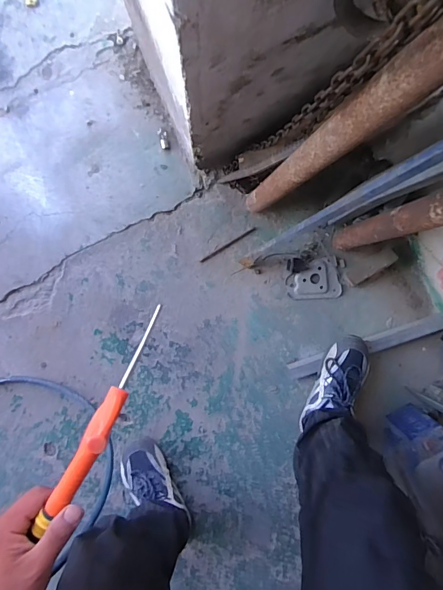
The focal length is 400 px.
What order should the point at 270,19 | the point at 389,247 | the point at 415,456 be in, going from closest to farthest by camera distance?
the point at 270,19, the point at 415,456, the point at 389,247

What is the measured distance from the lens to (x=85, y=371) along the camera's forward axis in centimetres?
93.6

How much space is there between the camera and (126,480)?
3.061 feet

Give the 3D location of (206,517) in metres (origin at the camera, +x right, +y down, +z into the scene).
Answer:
(-0.037, 0.558, 1.002)

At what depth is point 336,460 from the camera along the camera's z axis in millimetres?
693

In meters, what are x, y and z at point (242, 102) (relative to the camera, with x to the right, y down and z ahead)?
(0.030, -0.267, 0.555)

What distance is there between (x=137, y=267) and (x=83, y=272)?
119mm

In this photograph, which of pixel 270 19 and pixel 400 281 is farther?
pixel 400 281

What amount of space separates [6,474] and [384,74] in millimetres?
1098

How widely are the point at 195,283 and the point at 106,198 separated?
0.269 meters

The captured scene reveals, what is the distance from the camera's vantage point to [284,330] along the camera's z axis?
94.6 cm

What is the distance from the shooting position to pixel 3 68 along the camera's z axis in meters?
0.864

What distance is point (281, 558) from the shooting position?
1027 millimetres

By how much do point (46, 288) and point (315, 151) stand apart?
659mm

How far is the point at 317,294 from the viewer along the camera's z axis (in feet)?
3.070

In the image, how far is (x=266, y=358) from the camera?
0.954 meters

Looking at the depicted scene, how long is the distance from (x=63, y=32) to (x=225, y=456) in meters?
1.027

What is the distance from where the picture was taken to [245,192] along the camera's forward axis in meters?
0.883

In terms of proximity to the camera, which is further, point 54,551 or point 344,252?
point 344,252

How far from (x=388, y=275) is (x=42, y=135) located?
2.748ft

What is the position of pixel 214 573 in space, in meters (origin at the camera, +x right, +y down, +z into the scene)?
(-0.017, 0.715, 1.025)

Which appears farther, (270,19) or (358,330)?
(358,330)

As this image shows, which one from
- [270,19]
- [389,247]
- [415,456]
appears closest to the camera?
[270,19]
